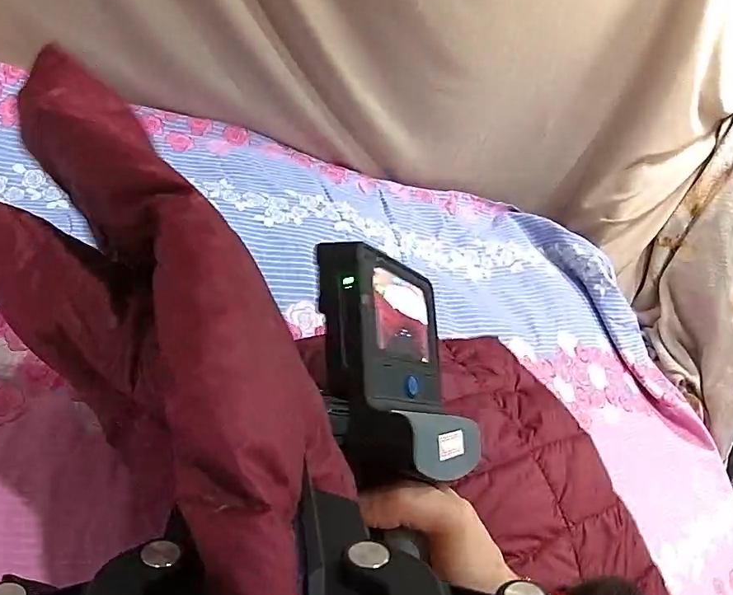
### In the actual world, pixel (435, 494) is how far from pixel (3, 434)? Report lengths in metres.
0.239 metres

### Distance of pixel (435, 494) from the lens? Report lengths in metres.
0.202 metres

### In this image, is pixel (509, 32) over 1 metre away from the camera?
no

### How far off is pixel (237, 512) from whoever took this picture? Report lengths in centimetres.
7.7 centimetres

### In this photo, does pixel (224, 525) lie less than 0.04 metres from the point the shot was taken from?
no

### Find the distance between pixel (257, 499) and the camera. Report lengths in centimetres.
7.8 centimetres

